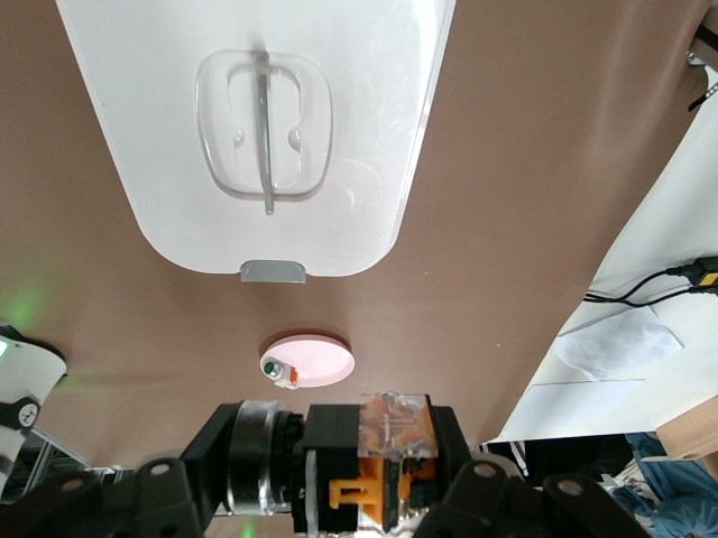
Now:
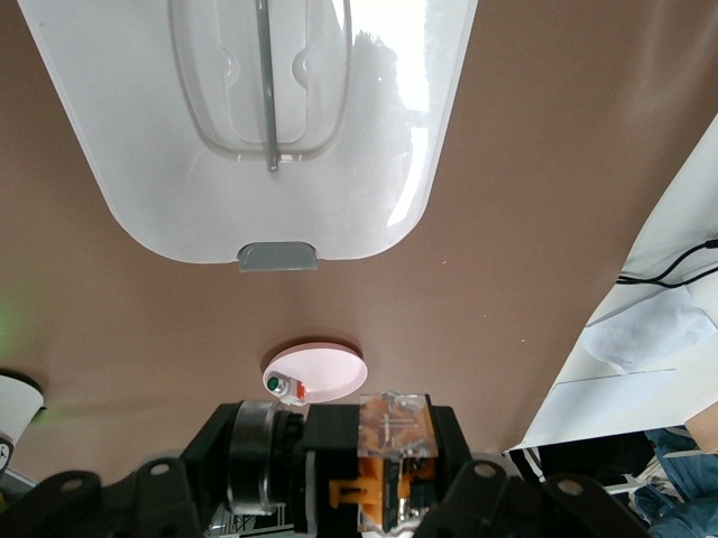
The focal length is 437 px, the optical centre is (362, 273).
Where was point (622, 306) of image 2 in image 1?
[590, 320]
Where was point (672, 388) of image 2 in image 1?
[642, 396]
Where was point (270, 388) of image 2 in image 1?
[267, 371]
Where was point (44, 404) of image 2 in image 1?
[66, 371]
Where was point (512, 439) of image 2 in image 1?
[489, 433]
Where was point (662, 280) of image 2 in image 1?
[627, 300]
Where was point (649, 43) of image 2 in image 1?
[605, 103]
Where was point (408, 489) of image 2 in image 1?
moved
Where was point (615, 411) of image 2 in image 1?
[588, 414]
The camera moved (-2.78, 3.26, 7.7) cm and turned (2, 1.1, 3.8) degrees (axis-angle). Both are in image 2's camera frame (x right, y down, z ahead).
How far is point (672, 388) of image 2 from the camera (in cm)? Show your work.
Match in image 1: (642, 396)
Lens distortion: small
Without the rotation = (642, 396) rotated by (-2, -1.1, -3.8) degrees = (641, 392)
Disparity in x = 641 - 672 = -31 px
Pixels from centre = 641 - 362 = 279 px
Depth = (focal length * move right - pixels from centre * move ahead) / disparity = (437 * (-2.78) - 279 * 7.7) / (-31) = (-1214.86 - 2148.3) / (-31) = -3363.16 / (-31) = 108.5 cm
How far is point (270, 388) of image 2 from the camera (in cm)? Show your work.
Match in image 1: (267, 371)
Lens distortion: small
Without the rotation = (267, 371) rotated by (-2, -1.1, -3.8) degrees = (265, 394)
Disparity in y = 394 - 388 = 6 px, too small to triangulate
Depth: about 77.5 cm
